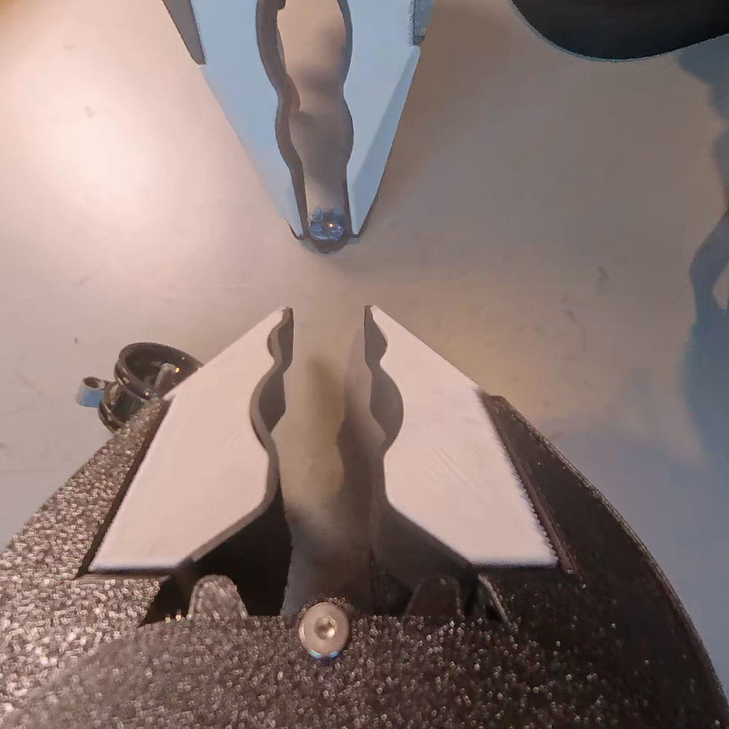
Q: How far does point (614, 16) lie from the point of view of this shot in mm? Number only.
A: 195
Q: the depth at point (201, 125) in mm? Number only.
A: 192
Q: What depth does the camera see point (7, 165) at in mm? Number only.
A: 183
